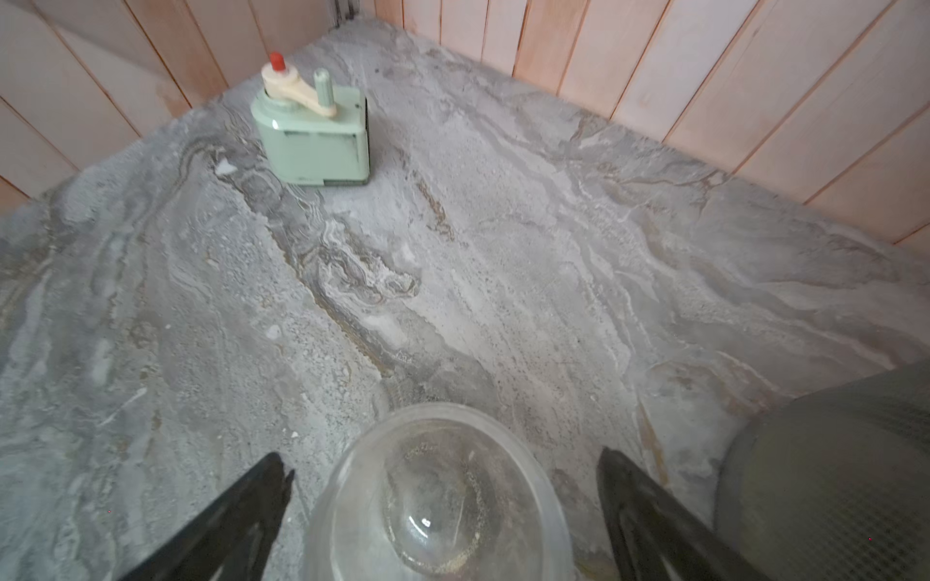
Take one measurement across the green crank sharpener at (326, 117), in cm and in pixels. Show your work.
Actual size ≈ 8.3 cm
Edges: (254, 120), (367, 116)
Size in the image = √((367 − 254)² + (120 − 116)²) = 113 px
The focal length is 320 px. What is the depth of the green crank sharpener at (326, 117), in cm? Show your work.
Depth = focal length × actual size / size in the image = 320 × 8.3 / 113 = 23.5 cm
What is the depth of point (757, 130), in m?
0.322
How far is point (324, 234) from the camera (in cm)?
27.5
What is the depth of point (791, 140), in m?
0.315
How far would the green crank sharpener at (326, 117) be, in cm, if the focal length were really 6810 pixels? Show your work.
Depth = focal length × actual size / size in the image = 6810 × 8.3 / 113 = 500.2 cm
